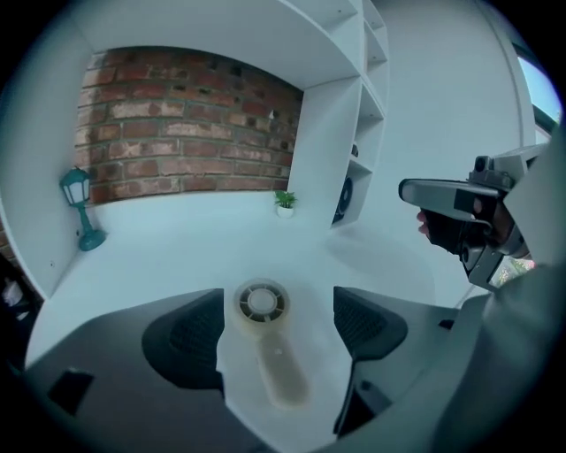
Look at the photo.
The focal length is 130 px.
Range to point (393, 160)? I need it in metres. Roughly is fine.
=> 0.49 metres.
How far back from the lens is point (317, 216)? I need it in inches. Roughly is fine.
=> 18 inches.
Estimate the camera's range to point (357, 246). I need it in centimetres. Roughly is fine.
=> 42 centimetres.
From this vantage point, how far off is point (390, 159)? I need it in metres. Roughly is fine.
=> 0.49 metres.
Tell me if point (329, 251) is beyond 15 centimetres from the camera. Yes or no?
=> Yes.
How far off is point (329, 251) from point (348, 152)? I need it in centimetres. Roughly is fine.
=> 29 centimetres.
